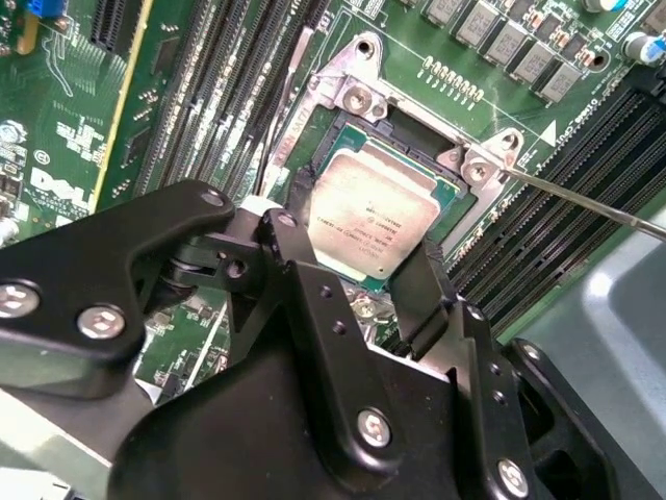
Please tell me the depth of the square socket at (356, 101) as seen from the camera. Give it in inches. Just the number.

5.0

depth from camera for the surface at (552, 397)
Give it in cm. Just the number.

10.2

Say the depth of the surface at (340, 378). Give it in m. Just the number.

0.069

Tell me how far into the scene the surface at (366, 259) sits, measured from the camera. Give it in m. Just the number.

0.154

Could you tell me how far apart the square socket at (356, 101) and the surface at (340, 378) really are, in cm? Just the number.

8.9

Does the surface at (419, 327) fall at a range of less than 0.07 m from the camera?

no

